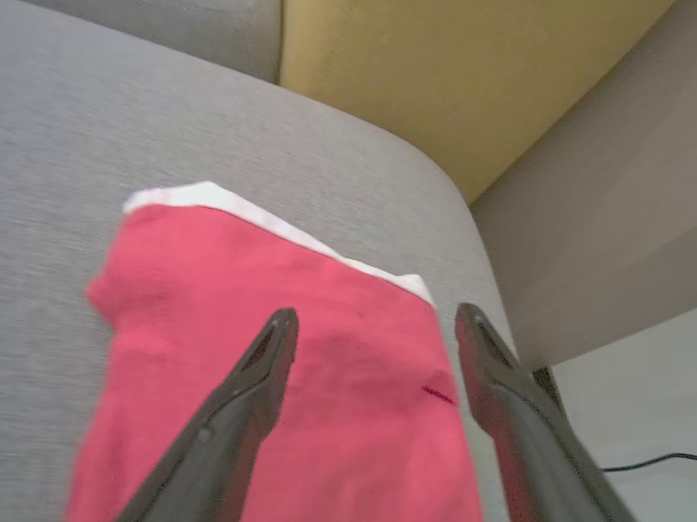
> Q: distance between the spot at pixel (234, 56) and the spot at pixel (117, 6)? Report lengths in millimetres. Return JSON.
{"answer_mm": 105}
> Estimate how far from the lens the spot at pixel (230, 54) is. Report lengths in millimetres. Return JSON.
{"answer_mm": 409}
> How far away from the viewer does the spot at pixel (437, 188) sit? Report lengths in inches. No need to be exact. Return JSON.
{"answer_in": 13}
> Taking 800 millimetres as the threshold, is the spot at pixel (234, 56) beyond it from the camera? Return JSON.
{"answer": false}
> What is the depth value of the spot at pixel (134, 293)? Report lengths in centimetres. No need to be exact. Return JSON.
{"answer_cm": 16}
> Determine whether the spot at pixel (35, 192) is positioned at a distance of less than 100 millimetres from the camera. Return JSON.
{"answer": false}
